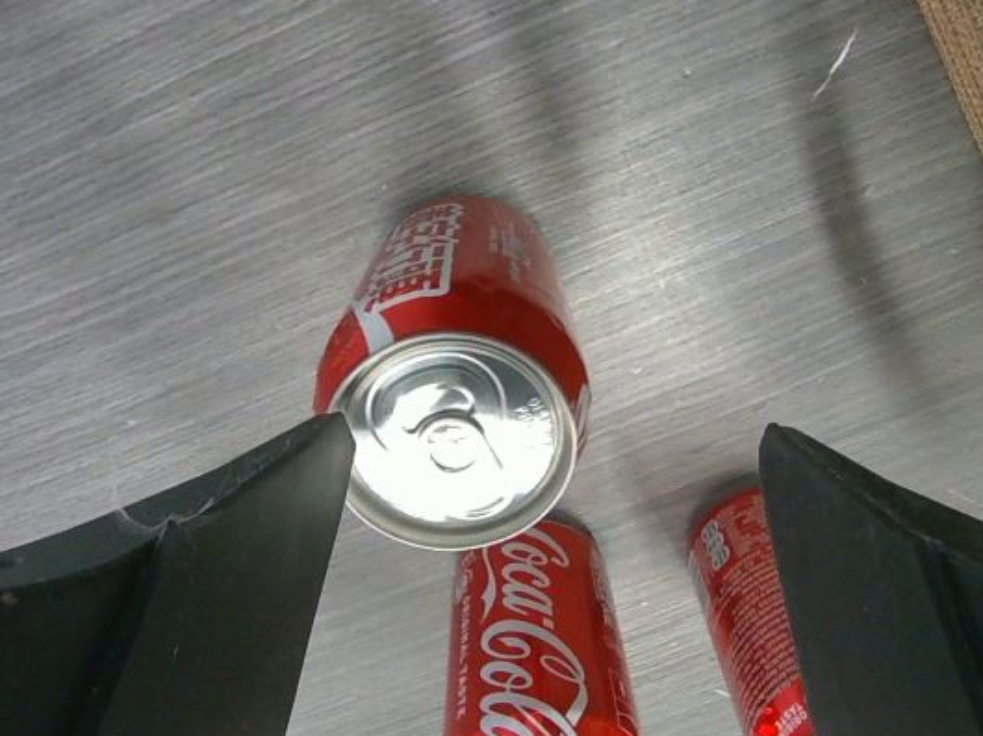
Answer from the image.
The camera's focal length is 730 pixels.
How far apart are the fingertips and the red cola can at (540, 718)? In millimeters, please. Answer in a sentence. The straight-line distance between the gripper tips and the red cola can at (540, 718) is 110mm.
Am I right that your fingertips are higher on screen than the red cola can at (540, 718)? Yes.
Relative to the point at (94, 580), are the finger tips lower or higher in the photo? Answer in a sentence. In the photo, the finger tips appear higher than the point at (94, 580).
